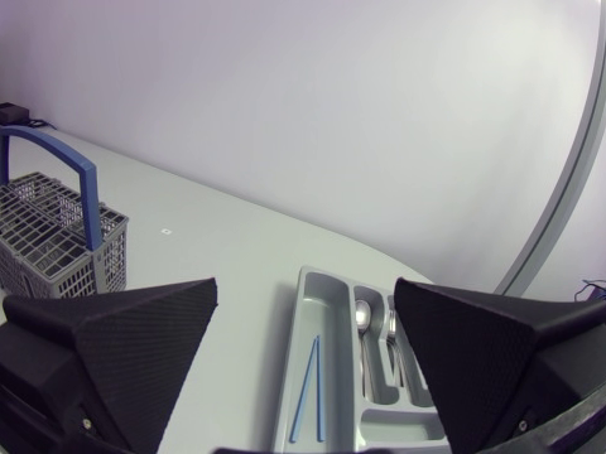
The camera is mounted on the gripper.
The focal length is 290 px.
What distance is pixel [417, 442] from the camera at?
approximately 248 millimeters
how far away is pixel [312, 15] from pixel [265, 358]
approximately 722 millimeters
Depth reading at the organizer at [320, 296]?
approximately 491 millimeters
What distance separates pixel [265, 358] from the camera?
approximately 354 millimeters
